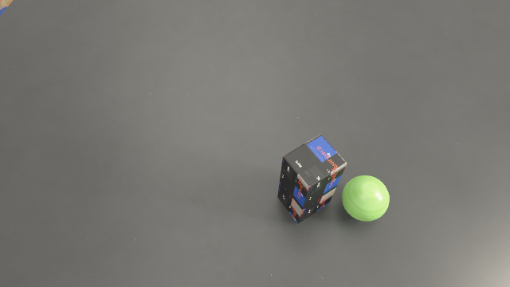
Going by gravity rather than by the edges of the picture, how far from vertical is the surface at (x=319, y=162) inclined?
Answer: 90 degrees
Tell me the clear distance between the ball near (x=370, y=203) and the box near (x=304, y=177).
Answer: 0.8 cm
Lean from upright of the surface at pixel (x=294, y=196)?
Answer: 0 degrees
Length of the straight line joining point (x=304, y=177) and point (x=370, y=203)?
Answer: 7.3 cm
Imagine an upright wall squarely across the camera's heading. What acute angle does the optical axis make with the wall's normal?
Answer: 59 degrees
